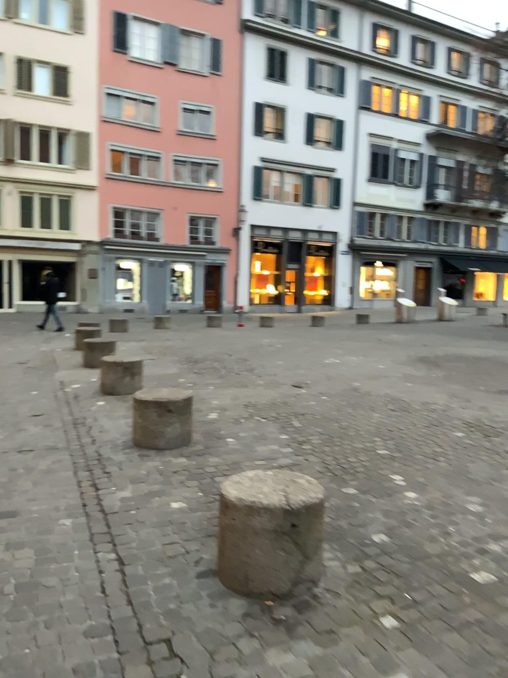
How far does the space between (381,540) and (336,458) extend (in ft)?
4.20

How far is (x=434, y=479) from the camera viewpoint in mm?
3805

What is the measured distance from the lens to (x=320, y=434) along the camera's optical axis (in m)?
4.69

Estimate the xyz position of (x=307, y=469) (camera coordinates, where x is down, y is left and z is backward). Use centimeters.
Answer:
(97, -38, -399)

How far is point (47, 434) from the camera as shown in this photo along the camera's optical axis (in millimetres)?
4434

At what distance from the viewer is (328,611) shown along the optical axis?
2277 mm

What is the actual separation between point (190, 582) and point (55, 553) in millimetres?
699

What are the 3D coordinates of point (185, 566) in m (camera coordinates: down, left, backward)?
(1.08, 0.31, -2.61)

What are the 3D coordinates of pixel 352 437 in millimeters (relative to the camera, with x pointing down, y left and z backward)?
(869, -817, -4664)

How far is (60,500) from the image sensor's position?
328 cm

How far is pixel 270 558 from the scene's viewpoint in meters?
2.36

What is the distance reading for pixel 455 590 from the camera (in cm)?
247

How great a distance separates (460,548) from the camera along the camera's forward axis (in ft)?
9.34

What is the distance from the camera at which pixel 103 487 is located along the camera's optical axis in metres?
3.53

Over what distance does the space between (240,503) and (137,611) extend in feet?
1.93

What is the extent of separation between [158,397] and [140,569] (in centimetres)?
198

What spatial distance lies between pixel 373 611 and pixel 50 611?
50.9 inches
